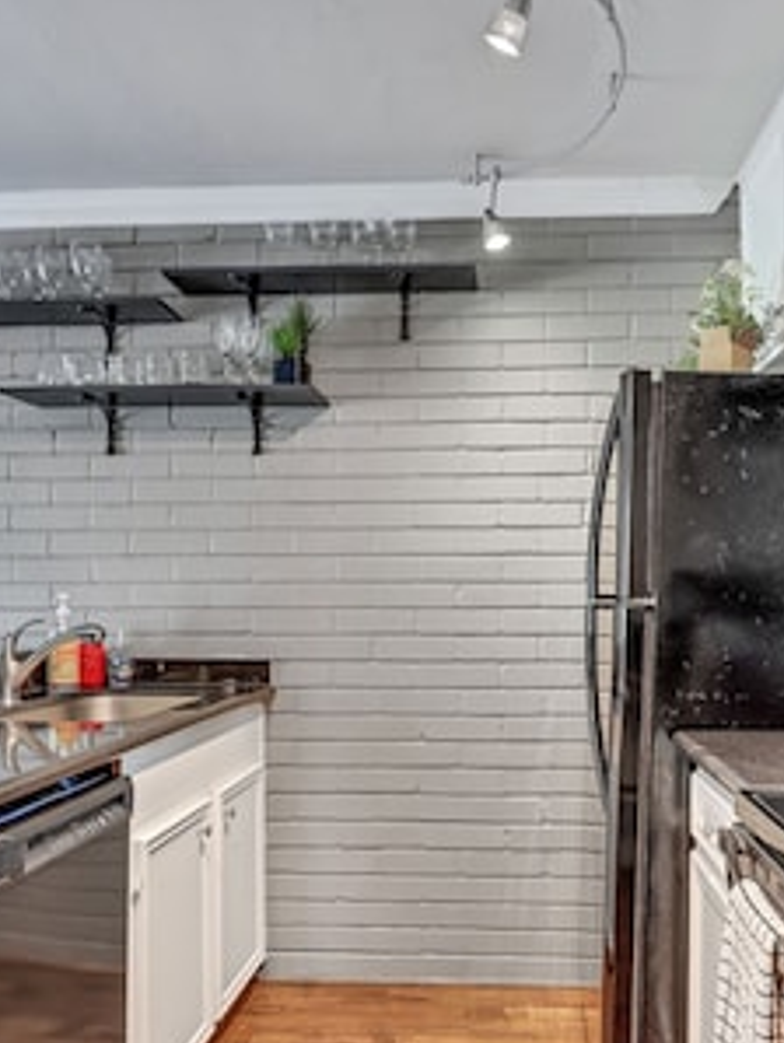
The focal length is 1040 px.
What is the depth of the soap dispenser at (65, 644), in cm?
316.8
